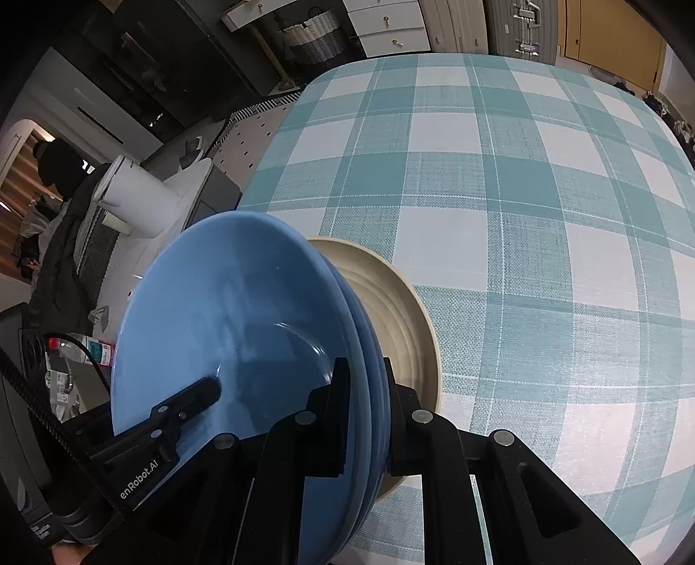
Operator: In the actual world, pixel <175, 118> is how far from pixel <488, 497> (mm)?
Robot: 2596
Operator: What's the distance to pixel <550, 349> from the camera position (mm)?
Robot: 152
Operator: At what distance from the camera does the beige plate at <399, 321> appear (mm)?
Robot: 171
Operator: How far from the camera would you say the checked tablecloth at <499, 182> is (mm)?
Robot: 198
